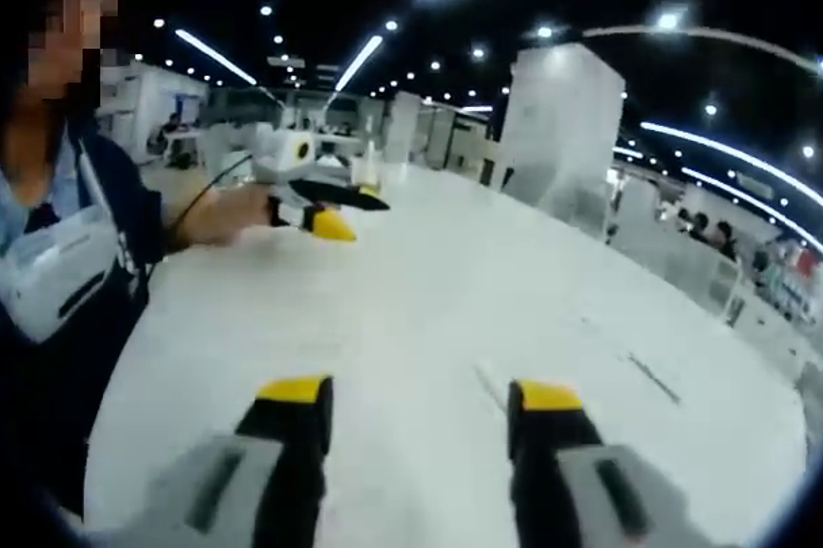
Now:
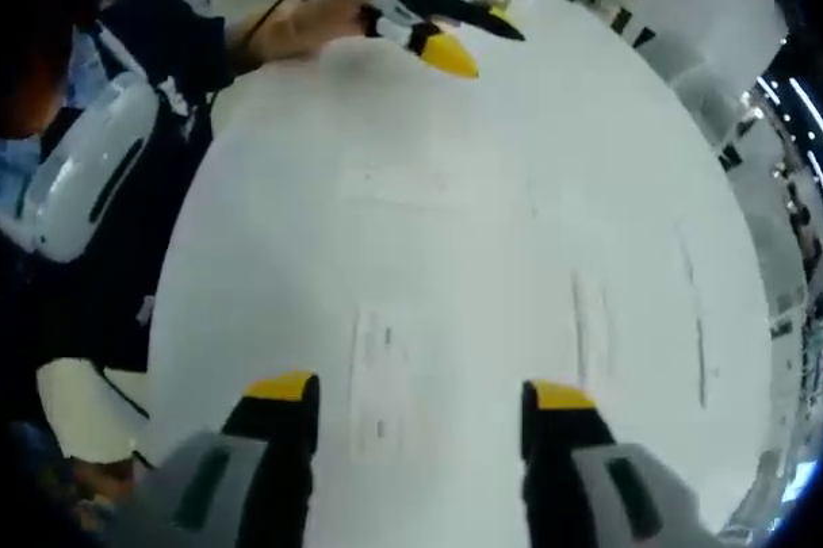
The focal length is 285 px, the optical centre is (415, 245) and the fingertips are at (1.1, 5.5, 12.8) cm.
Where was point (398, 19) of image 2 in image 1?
[294, 204]
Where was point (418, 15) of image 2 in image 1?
[309, 200]
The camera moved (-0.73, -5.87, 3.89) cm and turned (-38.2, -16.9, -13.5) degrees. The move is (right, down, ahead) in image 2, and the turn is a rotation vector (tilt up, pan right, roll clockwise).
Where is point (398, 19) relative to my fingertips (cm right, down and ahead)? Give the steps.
Match in image 1: (294, 204)
Lens distortion: too large to triangulate
Estimated depth ≈ 17.7 cm
Right of the camera ≈ -1.3 cm
Down from the camera ≈ -18.4 cm
Offset = (right, down, depth) - fingertips = (-1.3, -18.4, 17.7) - (1.1, 5.5, 12.8) = (-2.4, -23.9, 4.9) cm
Would the fingertips close on that exact spot? no
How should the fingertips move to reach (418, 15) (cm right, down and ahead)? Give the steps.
Match in image 1: (309, 200)
Lens distortion: too large to triangulate
Estimated depth ≈ 18.5 cm
Right of the camera ≈ 0.3 cm
Down from the camera ≈ -19.7 cm
Offset = (right, down, depth) - fingertips = (0.3, -19.7, 18.5) - (1.1, 5.5, 12.8) = (-0.8, -25.2, 5.7) cm
Would the fingertips close on that exact spot? no
